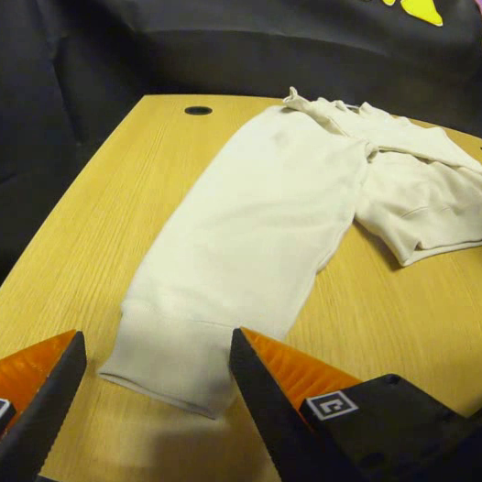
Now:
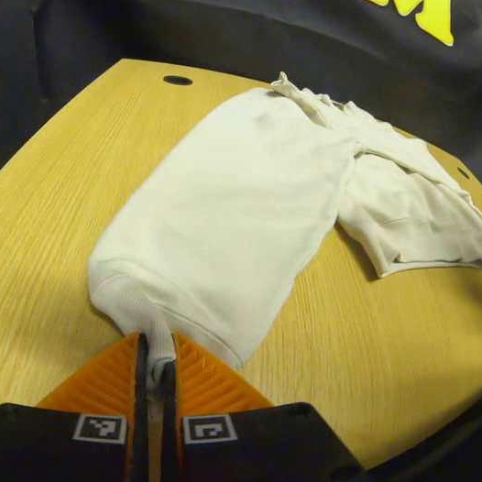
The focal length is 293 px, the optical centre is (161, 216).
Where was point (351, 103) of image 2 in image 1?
[365, 104]
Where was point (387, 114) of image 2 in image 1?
[400, 107]
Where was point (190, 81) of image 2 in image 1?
[209, 109]
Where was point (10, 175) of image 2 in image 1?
[61, 214]
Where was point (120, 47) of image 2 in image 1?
[140, 84]
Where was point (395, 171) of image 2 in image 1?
[413, 163]
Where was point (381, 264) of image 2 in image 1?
[402, 253]
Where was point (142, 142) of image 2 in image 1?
[172, 173]
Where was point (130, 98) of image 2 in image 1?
[157, 133]
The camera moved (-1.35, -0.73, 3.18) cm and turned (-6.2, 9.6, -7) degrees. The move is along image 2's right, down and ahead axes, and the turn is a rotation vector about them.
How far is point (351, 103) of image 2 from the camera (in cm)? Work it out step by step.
In image 1: (365, 104)
Lens distortion: too large to triangulate
Estimated depth ≈ 52.3 cm
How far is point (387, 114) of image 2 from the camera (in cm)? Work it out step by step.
In image 1: (400, 107)
Lens distortion: too large to triangulate
Estimated depth ≈ 54.2 cm
